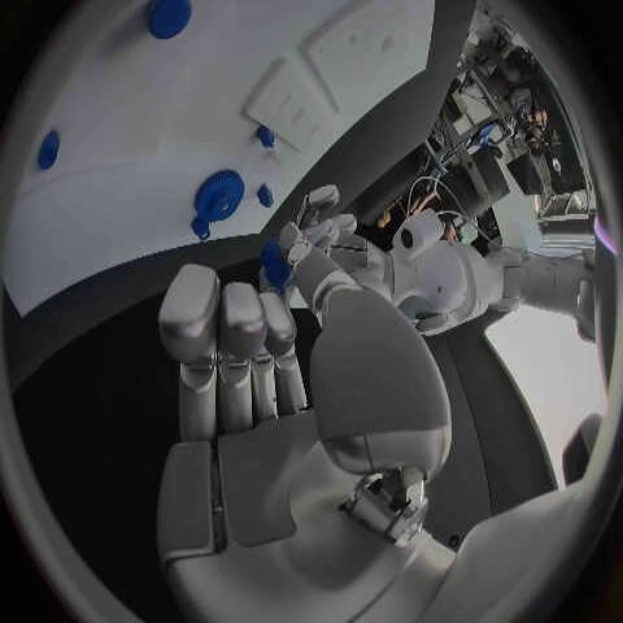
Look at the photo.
viewer distance to the point at x=208, y=209 (cm):
16.5
the point at x=292, y=162–the blue gear at x=218, y=197 distance (cm):
12.0
depth at the point at x=292, y=162 (cm):
21.7
viewer distance to the blue gear at x=218, y=197 (cm):
15.8
the point at x=375, y=195 distance to camera (cm):
128.3
distance from camera to the point at x=209, y=170 (cm):
13.8
